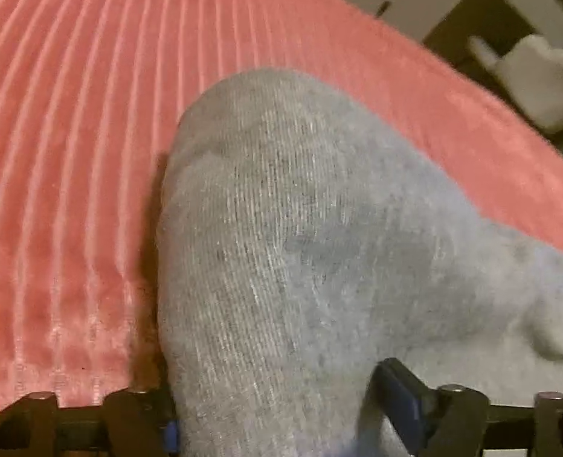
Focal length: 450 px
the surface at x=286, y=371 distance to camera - 115 mm.
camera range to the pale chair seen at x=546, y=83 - 1241 mm.
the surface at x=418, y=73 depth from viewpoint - 429 mm.
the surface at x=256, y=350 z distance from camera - 114 mm.
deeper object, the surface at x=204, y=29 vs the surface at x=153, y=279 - The surface at x=204, y=29.
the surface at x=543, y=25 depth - 1292 mm.
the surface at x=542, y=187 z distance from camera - 487 mm.
